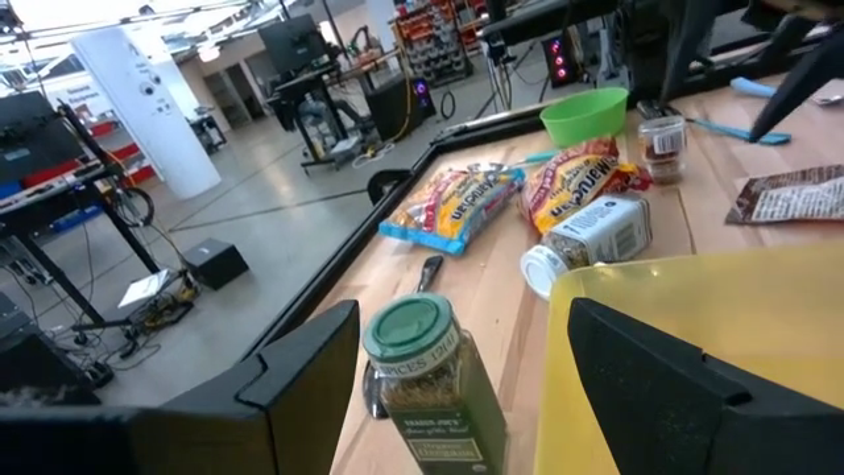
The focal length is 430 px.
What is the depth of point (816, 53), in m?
0.23
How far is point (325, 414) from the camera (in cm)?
8.3
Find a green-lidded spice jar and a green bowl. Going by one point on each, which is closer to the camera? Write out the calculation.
Green-lidded spice jar: pixel (438, 393), depth ≈ 19.9 cm
Green bowl: pixel (584, 118), depth ≈ 55.4 cm
Depths: 19.9 < 55.4
Answer: green-lidded spice jar
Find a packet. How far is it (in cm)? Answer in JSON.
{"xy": [443, 213], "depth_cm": 46.3}
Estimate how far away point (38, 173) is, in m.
2.66
